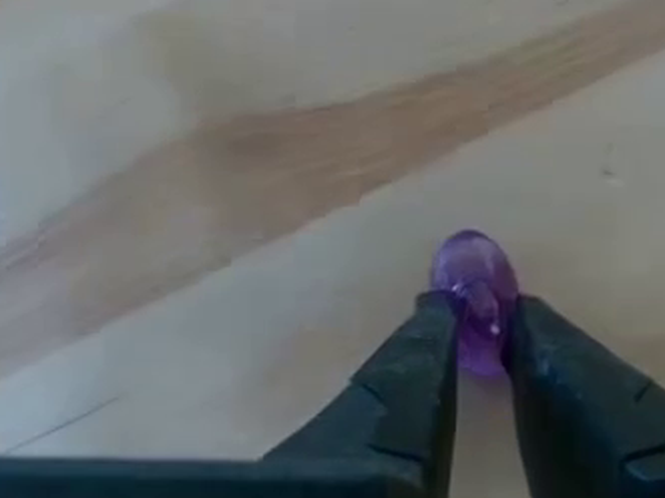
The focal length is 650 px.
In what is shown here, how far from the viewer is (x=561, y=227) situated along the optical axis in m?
0.084

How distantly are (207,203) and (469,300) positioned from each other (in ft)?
0.122

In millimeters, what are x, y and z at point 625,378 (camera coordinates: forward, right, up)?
(72, 34, -15)

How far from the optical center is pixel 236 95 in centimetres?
8.7

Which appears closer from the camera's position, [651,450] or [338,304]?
[651,450]

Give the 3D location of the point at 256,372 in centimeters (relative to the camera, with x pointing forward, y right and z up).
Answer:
(9.2, -1.0, -1.7)

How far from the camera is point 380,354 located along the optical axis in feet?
0.275

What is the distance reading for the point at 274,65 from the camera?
0.282ft

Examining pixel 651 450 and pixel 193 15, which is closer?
pixel 651 450

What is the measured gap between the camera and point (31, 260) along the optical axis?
0.094m

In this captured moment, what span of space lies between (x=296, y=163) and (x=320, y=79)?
0.038 ft

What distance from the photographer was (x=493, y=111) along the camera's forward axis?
0.083 meters

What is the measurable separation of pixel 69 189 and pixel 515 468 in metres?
0.072

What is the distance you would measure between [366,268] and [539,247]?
0.077 feet

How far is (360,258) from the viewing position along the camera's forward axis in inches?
3.46

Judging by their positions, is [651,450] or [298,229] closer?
[651,450]

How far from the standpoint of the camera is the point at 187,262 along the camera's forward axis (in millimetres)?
91

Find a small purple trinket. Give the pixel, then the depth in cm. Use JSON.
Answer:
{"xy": [473, 290], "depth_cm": 8.7}
